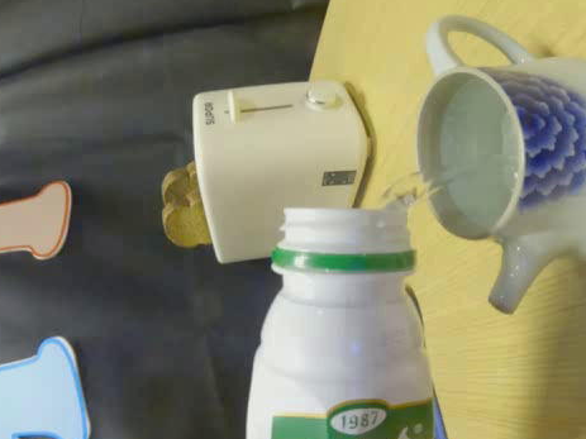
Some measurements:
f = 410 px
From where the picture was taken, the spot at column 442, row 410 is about 32.9 centimetres away.
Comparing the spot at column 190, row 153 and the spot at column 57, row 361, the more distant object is the spot at column 190, row 153.
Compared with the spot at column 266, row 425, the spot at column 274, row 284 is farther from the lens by 48.6 centimetres.
